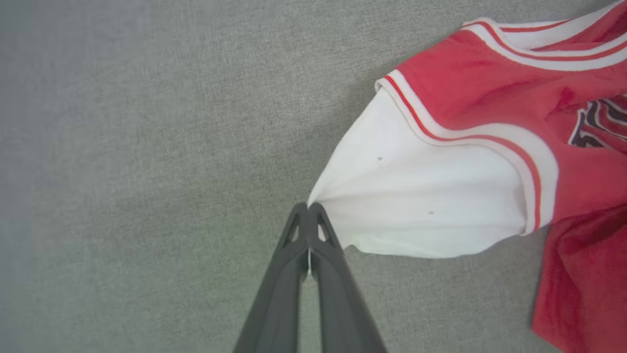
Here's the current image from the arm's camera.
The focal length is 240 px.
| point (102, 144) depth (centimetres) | 20.0 |
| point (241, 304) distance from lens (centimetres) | 17.3 |
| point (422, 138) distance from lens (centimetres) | 15.7 |
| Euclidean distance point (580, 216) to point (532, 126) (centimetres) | 7.7 |
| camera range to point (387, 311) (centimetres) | 17.0 |
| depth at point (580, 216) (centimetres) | 15.8 |
